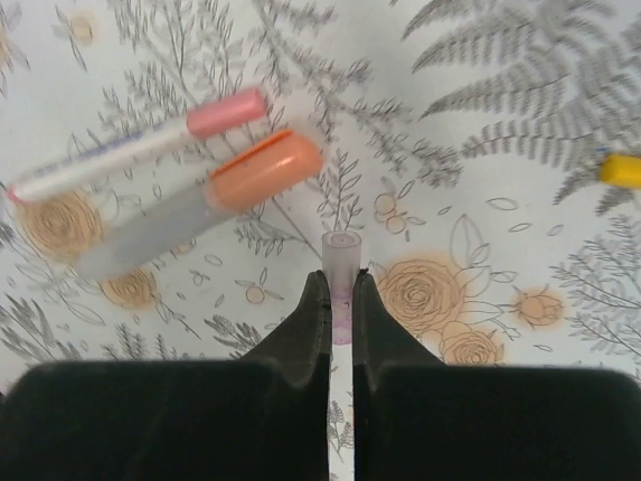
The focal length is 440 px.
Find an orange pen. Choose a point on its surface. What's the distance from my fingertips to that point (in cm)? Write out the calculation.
Where the fingertips would meet: at (345, 283), depth ≈ 14.9 cm
Orange pen: at (285, 159), depth ≈ 16.5 cm
Forward = object depth - fingertip depth = 16.5 - 14.9 = 1.6 cm
Right of the fingertips ≈ -2.2 cm
Down from the fingertips ≈ -4.4 cm
Distance = √(forward² + right² + down²) = √(1.6² + (-2.2)² + (-4.4)²) = 5.2 cm
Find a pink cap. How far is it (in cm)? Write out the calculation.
Location: (231, 112)
Edges: (188, 128), (263, 99)
Span in pixels = √((263 - 188)² + (128 - 99)²) = 80 px
True span ≈ 3.2 cm
Distance = focal length × true span / span in pixels = 440 × 3.2 / 80 = 17.6 cm
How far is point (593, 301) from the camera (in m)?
0.199
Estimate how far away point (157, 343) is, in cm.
22.6
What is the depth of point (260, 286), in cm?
20.9
